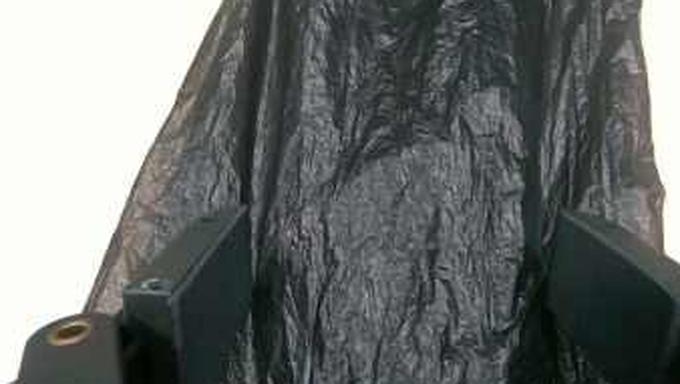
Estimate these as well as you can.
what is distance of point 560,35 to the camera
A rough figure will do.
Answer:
12 cm
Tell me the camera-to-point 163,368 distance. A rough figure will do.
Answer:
6 cm
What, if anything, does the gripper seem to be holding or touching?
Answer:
Thin, wrinkled black plastic
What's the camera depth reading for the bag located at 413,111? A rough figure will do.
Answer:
11 cm
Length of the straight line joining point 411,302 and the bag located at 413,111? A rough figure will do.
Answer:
5 cm
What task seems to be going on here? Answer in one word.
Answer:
Grasping
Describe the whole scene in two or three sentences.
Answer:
A thin, crinkled sheet of shiny black plastic, like a bin bag, fills most of the view. Dark gripper fingers reach in from the lower left and lower right. The background is plain and very pale.
